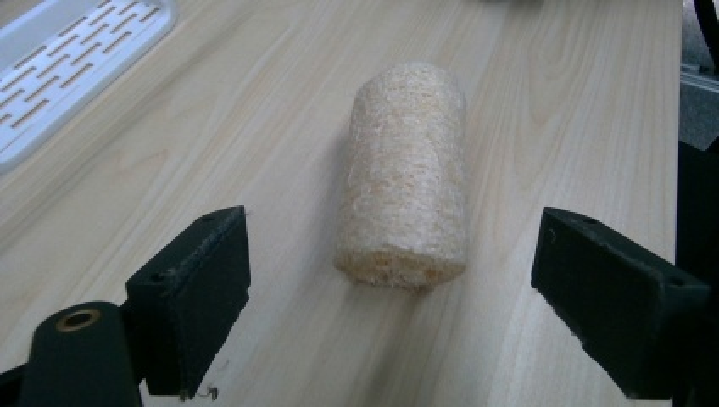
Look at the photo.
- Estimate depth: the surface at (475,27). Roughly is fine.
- 233mm
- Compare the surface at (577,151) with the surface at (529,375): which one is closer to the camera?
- the surface at (529,375)
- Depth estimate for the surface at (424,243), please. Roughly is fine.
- 111mm
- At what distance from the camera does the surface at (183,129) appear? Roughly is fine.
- 190mm
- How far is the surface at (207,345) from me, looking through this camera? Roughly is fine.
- 73mm
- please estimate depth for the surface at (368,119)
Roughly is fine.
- 138mm
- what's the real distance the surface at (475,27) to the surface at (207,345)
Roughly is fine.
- 237mm
